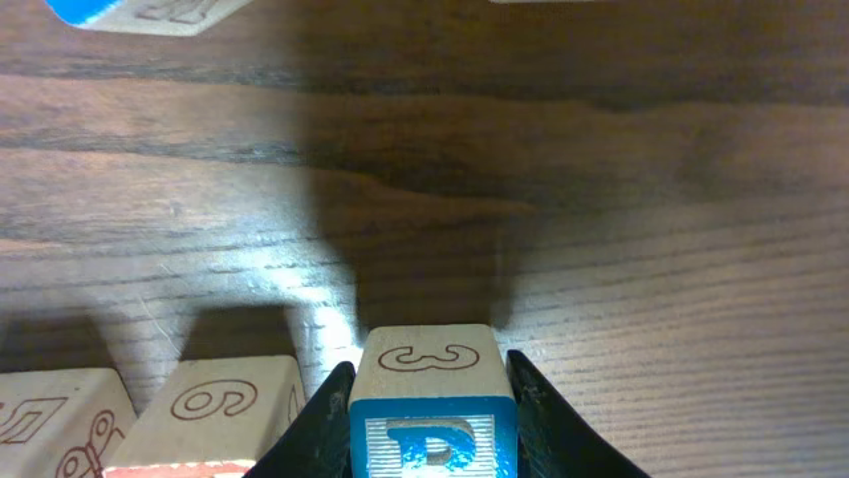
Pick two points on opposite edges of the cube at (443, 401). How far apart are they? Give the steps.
Real size ≈ 2.9 cm
Edge pixels: (349, 401), (514, 401)
Apparent size = 514 - 349 = 165 px
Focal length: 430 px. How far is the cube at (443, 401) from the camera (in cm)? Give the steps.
Depth = focal length * real size / apparent size = 430 * 2.9 / 165 = 7.6 cm
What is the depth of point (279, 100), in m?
0.083
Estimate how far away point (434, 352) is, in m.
0.091
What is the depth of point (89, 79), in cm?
8.0
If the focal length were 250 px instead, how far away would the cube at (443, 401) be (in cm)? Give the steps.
Depth = focal length * real size / apparent size = 250 * 2.9 / 165 = 4.4 cm
